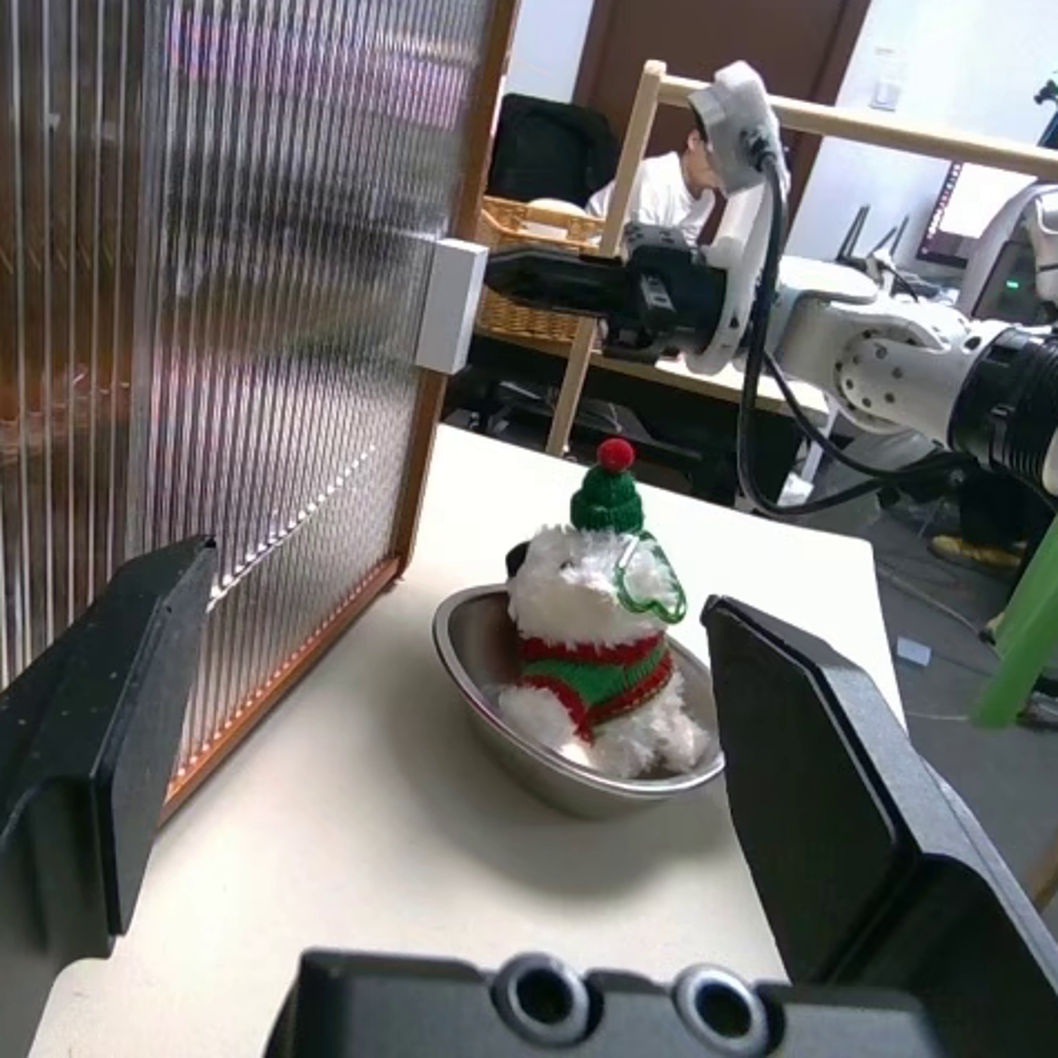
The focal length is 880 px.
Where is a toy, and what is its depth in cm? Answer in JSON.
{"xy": [595, 591], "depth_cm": 34.1}
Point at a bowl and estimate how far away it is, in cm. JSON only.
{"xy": [477, 640], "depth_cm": 39.7}
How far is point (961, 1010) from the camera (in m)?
0.07
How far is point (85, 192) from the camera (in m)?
0.17
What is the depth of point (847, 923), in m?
0.07
